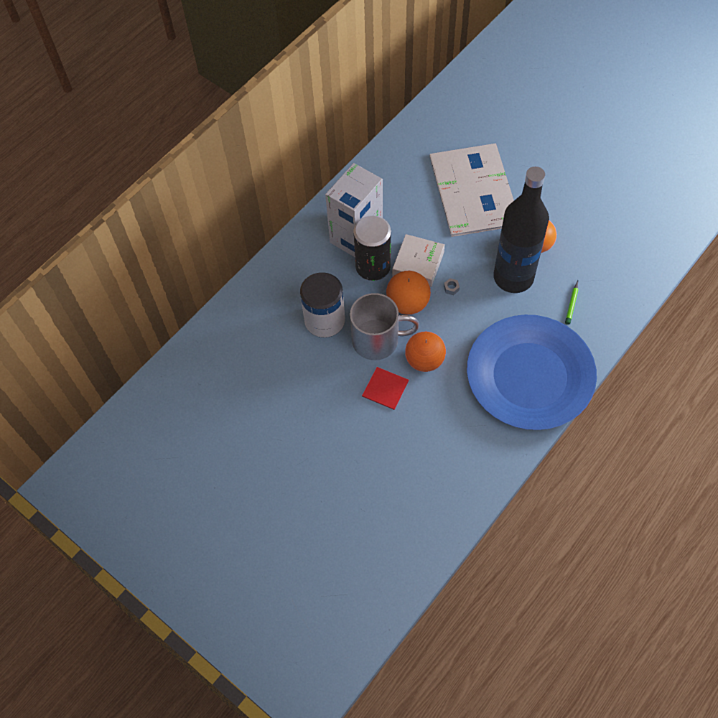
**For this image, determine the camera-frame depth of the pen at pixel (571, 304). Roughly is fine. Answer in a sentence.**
In this image, the depth of the pen at pixel (571, 304) is roughly 1.8m.

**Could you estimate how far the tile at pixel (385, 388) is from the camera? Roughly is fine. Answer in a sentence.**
Looking through the camera, the tile at pixel (385, 388) is about 1.7m away.

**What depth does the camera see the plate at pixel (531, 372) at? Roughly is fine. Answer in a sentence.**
The z-distance from the camera to the plate at pixel (531, 372) is 1.7m.

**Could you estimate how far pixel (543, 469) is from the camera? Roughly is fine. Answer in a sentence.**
The image puts pixel (543, 469) at a depth of 2.4m.

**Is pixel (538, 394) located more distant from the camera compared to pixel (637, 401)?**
no

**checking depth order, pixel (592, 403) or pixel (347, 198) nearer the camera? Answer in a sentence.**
For pixel (592, 403) versus pixel (347, 198), closer to the camera is pixel (347, 198).

